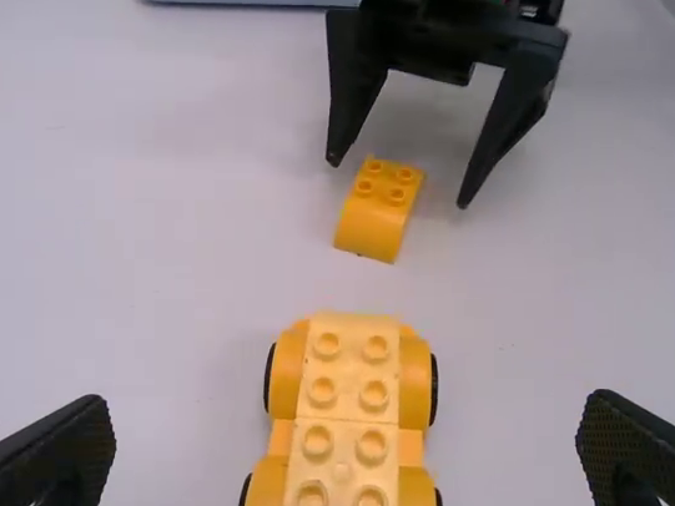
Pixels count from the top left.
the surface at 203,64 depth estimate: 36.2 cm
depth diff the surface at 97,51 - the surface at 177,500: 20.5 cm
depth to the surface at 327,236: 24.9 cm
the surface at 668,349/the surface at 569,60 closer to camera: the surface at 668,349
distance camera to the surface at 84,203: 26.5 cm
